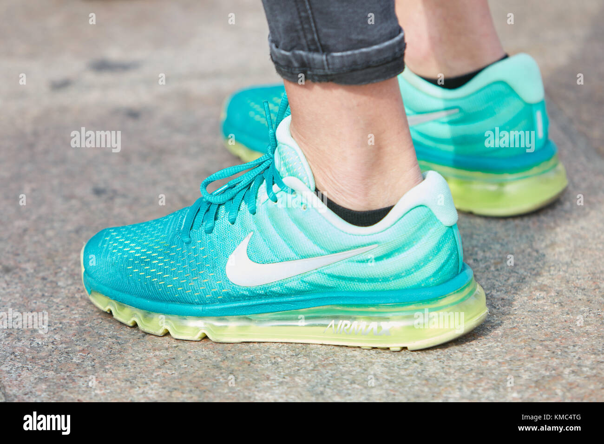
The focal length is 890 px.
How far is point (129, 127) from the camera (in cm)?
100.4
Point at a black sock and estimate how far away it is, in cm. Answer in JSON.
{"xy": [459, 78], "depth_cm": 76.5}
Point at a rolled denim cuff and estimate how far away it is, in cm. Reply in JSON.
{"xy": [342, 62], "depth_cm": 54.9}
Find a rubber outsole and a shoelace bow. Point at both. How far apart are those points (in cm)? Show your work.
Rubber outsole: pixel (323, 321), depth ≈ 62.3 cm
Shoelace bow: pixel (239, 184), depth ≈ 64.6 cm
Offset across the image ≈ 11.5 cm
Depth offset = 64.6 − 62.3 = 2.3 cm
Distance = √(offset across the image² + depth offset²) = √(11.5² + 2.3²) = 11.7 cm
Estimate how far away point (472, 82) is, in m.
0.752
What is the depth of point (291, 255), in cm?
61.4
